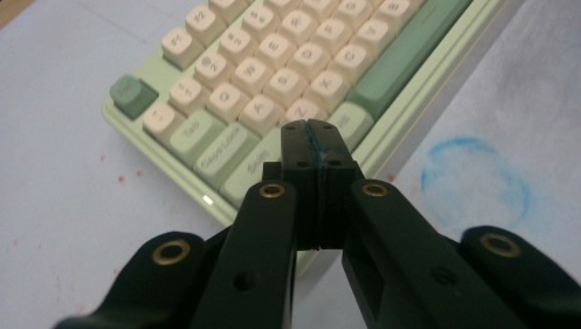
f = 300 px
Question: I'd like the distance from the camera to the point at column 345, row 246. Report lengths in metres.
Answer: 0.087 m

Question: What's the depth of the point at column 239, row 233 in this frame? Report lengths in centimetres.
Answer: 6.3 cm

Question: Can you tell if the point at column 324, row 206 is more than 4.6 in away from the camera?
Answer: No

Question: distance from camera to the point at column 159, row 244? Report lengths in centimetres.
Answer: 6.2 cm

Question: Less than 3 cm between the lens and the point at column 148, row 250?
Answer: No

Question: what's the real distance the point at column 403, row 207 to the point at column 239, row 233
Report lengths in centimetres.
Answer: 3.9 cm

